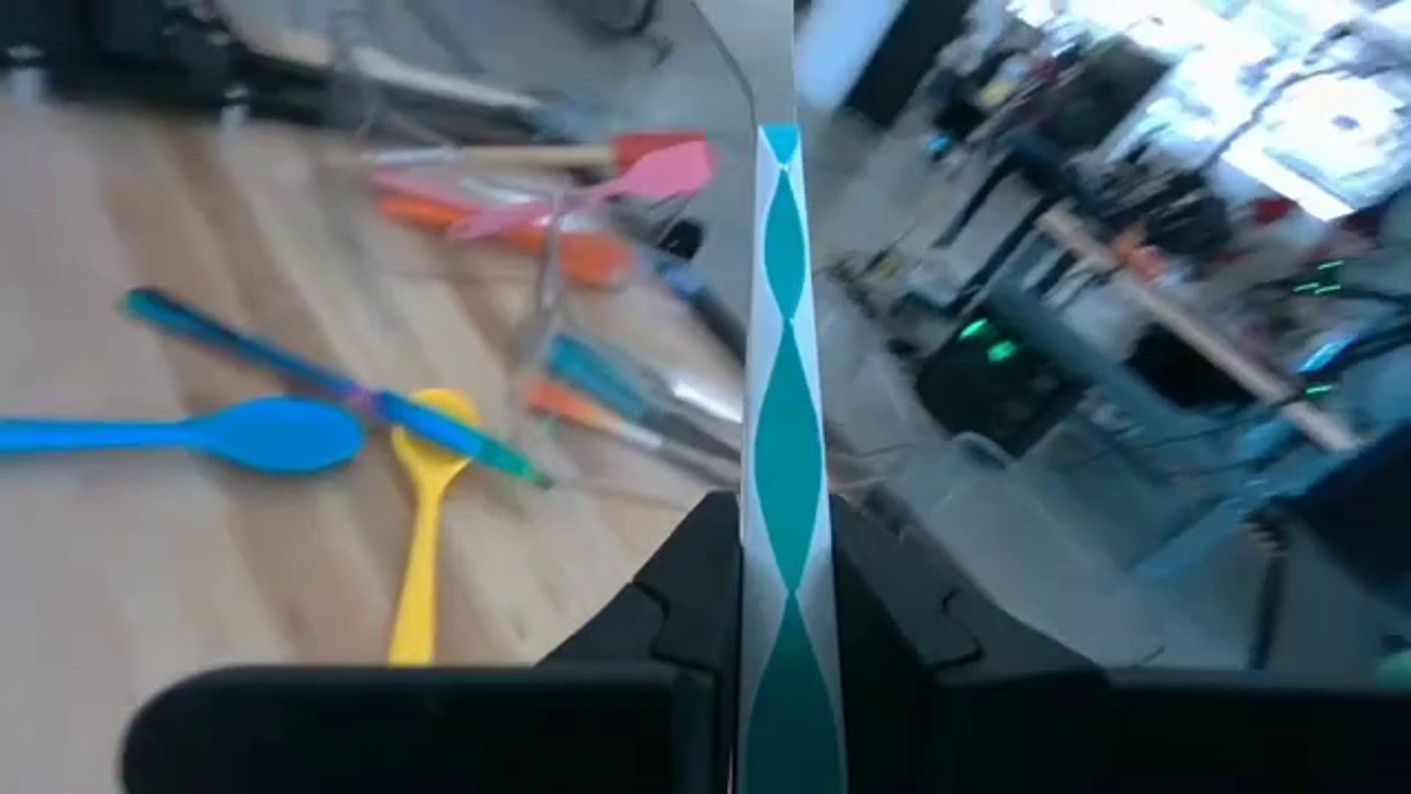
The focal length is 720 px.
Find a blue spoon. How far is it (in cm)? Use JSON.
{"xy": [276, 433], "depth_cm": 33.1}
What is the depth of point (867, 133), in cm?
487.0
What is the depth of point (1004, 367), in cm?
296.1
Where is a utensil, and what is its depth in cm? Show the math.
Location: (155, 305)
Edges: (129, 295), (549, 479)
Apparent size = sqrt((549 - 129)^2 + (479 - 295)^2) = 459 px
Actual size ≈ 22.6 cm
Distance = focal length * actual size / apparent size = 720 * 22.6 / 459 = 35.5 cm
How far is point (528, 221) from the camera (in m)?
0.56
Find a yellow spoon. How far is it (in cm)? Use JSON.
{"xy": [433, 464], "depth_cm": 36.4}
